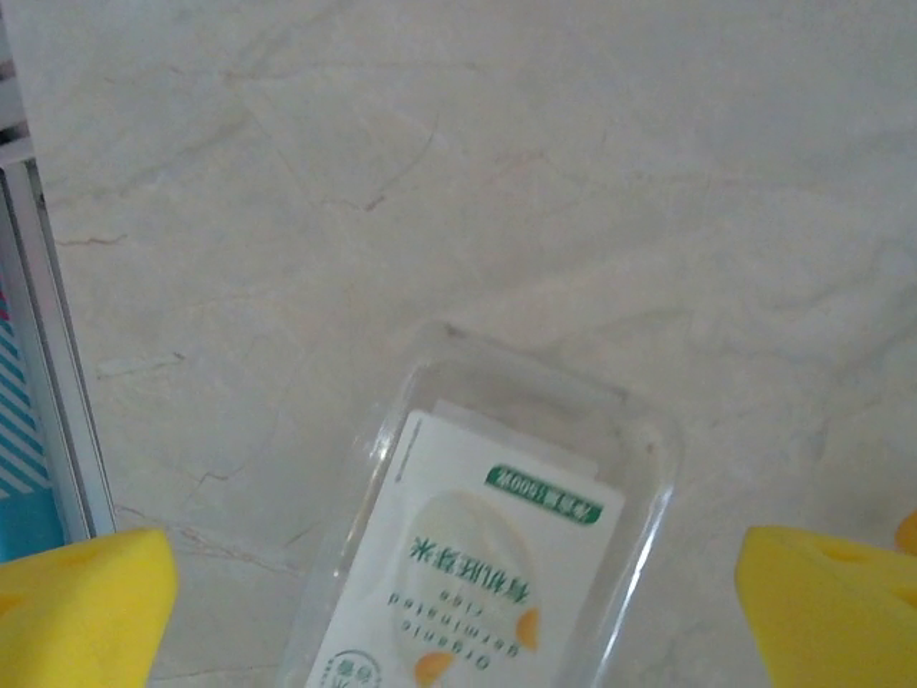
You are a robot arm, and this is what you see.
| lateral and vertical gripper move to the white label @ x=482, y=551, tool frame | right by 8 millimetres, down by 42 millimetres |
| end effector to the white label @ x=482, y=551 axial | 42 millimetres |
